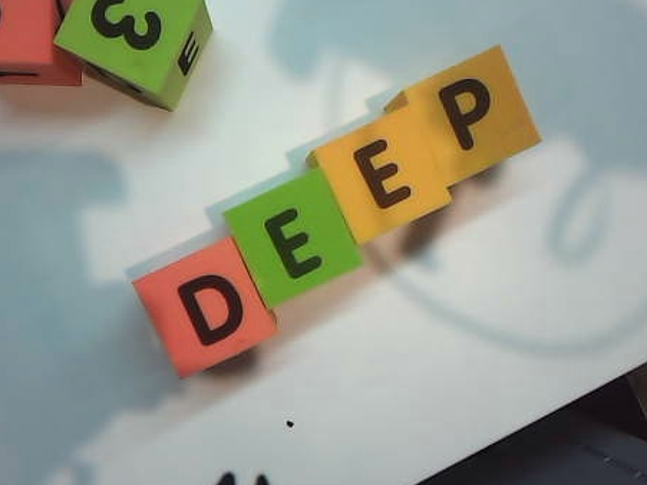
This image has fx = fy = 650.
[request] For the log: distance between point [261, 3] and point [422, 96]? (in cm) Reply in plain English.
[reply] Straight line: 10.6 centimetres.
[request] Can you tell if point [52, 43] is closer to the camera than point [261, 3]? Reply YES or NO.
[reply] YES
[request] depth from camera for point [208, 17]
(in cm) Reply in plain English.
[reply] Roughly 31.9 centimetres from the viewpoint.
